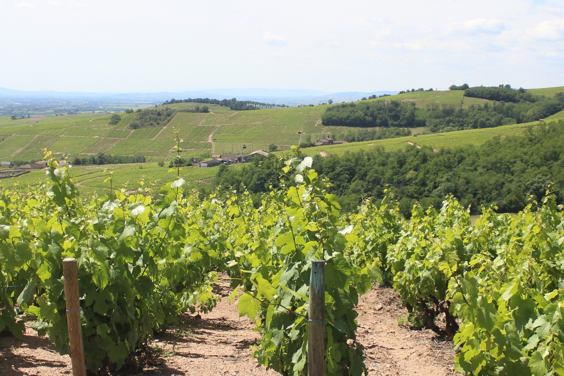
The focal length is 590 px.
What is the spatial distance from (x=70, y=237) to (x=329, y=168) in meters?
51.5

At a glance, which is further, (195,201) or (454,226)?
(195,201)

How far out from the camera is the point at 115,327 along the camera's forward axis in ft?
17.2

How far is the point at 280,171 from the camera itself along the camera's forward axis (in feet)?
16.2

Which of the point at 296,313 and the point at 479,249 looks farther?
the point at 479,249

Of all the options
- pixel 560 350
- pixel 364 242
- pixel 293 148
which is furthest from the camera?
pixel 364 242

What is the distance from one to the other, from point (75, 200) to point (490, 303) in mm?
3904

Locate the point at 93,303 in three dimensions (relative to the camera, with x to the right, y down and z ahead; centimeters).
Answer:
(-167, 103, 517)

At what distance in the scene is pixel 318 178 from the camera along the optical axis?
506cm

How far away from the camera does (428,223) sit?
398 inches

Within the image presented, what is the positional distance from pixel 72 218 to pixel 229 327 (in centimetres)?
392

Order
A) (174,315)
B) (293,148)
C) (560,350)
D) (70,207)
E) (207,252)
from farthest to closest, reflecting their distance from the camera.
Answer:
(207,252), (174,315), (70,207), (293,148), (560,350)

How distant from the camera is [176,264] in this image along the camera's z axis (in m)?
6.74

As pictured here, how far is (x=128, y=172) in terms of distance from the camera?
6569 cm

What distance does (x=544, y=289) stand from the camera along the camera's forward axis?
611cm

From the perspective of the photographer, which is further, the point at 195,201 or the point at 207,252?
the point at 195,201

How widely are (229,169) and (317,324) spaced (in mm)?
50178

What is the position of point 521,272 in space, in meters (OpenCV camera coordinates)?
(2.00, 0.71, 4.89)

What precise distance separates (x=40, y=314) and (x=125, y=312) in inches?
29.2

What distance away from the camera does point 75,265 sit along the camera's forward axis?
478 cm

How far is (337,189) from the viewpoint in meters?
49.0

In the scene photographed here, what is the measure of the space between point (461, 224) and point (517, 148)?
61.7m

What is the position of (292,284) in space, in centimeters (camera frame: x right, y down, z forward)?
(8, 75, 449)
